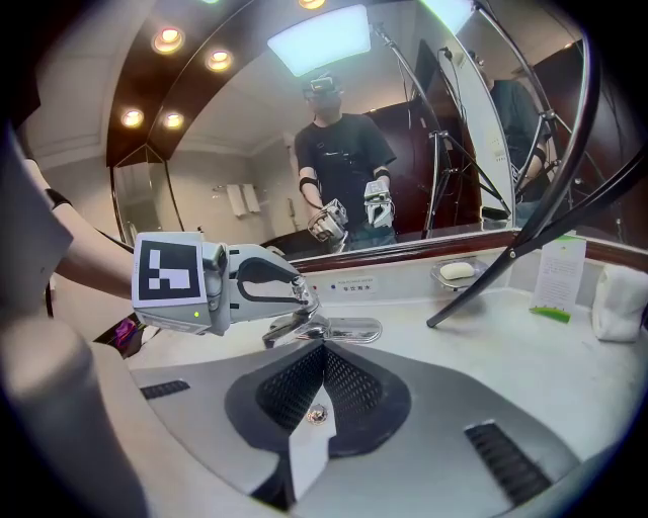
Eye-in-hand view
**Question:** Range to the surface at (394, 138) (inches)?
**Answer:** 41in

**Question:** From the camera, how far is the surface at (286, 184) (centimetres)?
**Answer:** 180cm

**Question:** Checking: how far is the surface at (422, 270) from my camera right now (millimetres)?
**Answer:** 282mm

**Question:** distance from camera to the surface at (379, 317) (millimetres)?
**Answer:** 305mm

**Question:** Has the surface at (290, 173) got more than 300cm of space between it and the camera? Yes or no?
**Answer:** no

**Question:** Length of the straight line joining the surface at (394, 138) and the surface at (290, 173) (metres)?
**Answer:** 1.25m

